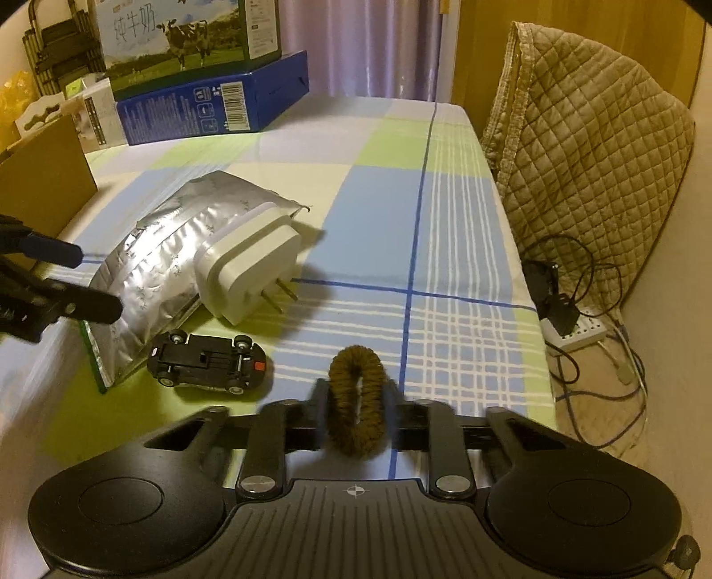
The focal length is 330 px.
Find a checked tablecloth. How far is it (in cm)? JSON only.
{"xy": [445, 249], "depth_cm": 24.4}
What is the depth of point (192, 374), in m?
0.16
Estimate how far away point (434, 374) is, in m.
0.18
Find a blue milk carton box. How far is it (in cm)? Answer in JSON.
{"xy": [209, 107], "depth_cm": 37.8}
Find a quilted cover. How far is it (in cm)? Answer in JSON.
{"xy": [592, 147], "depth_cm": 40.8}
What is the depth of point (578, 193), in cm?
47.6
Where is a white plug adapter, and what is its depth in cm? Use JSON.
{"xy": [247, 271], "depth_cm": 16.5}
